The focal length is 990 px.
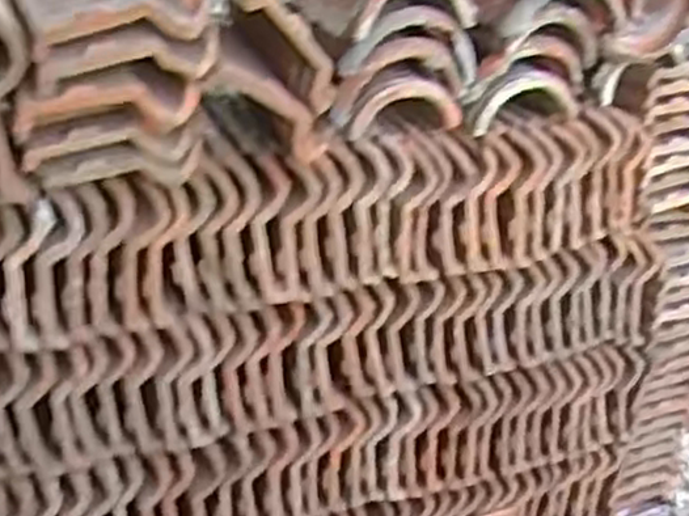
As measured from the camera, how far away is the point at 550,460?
75.11 inches

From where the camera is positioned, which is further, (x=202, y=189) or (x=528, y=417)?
(x=528, y=417)

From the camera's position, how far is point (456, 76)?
1461 millimetres

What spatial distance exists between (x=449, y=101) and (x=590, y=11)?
0.863ft

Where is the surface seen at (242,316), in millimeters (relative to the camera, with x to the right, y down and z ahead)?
(-150, 86, 1466)

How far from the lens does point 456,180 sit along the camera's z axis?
1.483m

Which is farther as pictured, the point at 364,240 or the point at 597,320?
the point at 597,320

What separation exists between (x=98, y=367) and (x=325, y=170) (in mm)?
426

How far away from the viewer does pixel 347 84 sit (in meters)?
1.386

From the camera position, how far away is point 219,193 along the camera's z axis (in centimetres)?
136.3

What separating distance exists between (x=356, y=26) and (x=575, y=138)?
449mm

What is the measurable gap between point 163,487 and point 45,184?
55.6 centimetres

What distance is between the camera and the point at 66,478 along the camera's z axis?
4.906 feet

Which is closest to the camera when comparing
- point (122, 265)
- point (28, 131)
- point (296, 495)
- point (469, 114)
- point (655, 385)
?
point (28, 131)

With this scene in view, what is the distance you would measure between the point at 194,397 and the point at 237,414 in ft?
0.282

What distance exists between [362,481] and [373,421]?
0.422 feet

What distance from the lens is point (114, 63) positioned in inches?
45.52

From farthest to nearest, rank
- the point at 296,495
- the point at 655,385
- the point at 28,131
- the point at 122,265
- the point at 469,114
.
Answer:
the point at 655,385 → the point at 296,495 → the point at 469,114 → the point at 122,265 → the point at 28,131

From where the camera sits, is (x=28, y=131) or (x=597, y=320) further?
(x=597, y=320)

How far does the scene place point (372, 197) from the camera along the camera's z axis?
1429 millimetres

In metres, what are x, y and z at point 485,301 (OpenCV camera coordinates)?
(0.236, 0.074, 1.653)

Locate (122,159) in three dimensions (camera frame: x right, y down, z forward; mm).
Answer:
(-283, -126, 1266)

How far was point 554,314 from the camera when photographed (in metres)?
1.745
